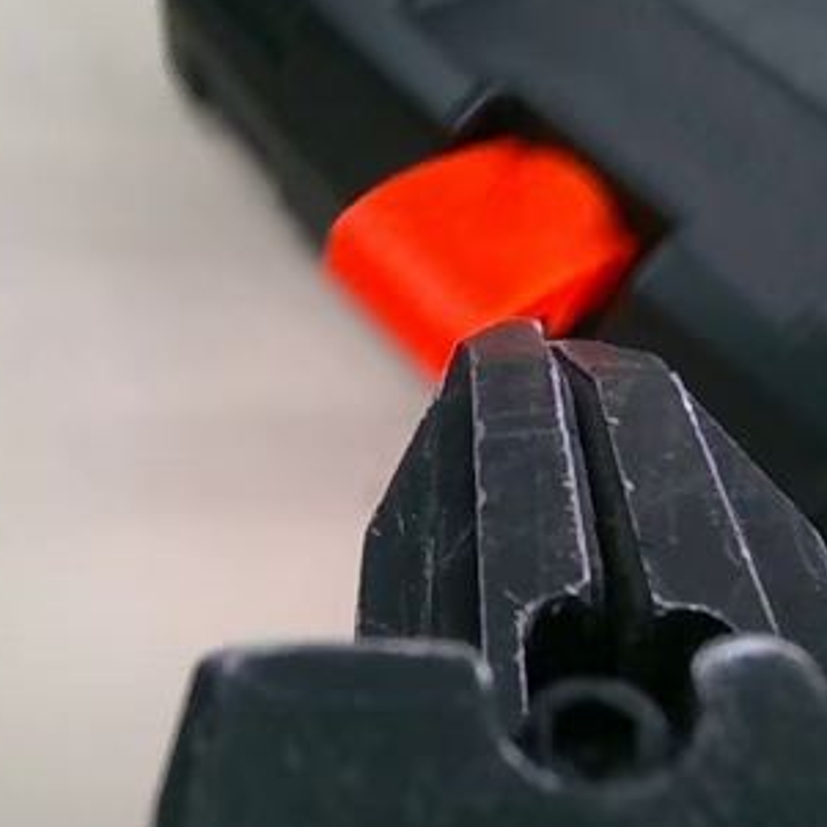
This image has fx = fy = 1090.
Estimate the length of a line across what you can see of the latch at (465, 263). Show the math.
Physical size ~ 3.9 cm
Edges: (391, 334), (575, 160)
Size in pixels = sqrt((575 - 391)**2 + (334 - 160)**2) = 253 px
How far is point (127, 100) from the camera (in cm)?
22.4
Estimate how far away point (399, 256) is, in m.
0.151
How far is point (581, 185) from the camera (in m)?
0.163
